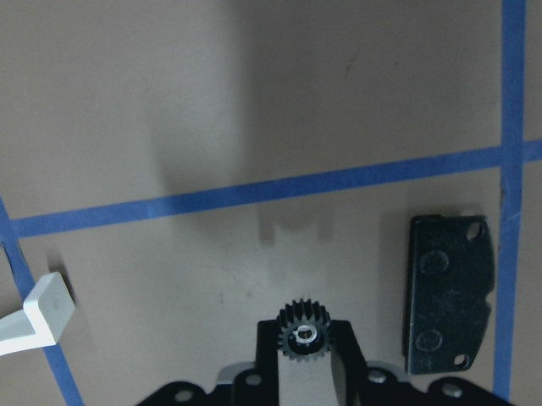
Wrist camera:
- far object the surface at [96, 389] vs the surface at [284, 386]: The surface at [96, 389]
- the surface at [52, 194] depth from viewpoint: 18.2 cm
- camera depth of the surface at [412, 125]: 17.6 cm
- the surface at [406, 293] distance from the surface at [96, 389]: 17.8 cm
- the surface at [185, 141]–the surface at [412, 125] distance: 10.2 cm
